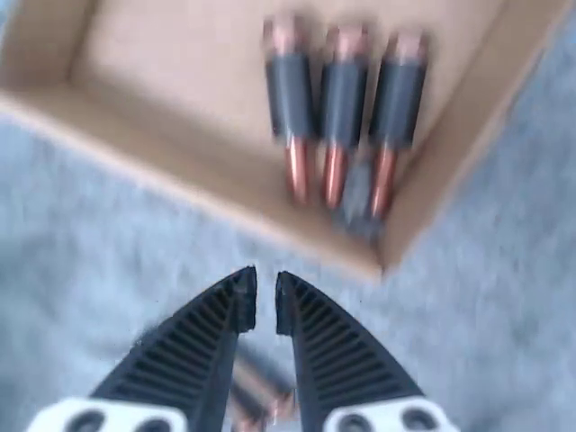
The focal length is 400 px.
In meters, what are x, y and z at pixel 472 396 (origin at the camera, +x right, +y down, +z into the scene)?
(0.092, 0.094, 0.213)

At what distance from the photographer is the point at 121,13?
176 mm

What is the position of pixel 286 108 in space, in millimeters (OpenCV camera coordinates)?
(-4, -44, 165)

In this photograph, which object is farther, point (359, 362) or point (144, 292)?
point (144, 292)

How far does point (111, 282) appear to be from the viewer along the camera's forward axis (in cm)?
19.7

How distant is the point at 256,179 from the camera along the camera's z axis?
0.619ft

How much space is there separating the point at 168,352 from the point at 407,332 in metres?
0.141

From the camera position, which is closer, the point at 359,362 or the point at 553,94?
the point at 359,362

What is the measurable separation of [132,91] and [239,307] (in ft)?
0.392

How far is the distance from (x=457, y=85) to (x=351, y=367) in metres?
0.140

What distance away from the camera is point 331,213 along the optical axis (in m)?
0.187

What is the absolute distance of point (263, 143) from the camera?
0.187 m

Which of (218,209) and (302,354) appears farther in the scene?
(218,209)

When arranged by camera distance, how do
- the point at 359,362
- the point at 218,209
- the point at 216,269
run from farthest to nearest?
the point at 216,269 > the point at 218,209 > the point at 359,362

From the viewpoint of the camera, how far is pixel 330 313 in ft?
0.361

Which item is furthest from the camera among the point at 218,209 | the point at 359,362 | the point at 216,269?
the point at 216,269

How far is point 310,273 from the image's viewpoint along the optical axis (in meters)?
0.195

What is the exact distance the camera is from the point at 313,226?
0.174 meters

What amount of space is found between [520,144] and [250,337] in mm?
155

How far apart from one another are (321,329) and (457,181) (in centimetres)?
7.8

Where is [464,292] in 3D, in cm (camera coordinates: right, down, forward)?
(8.2, 3.7, 19.7)

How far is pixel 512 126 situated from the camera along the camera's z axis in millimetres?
180
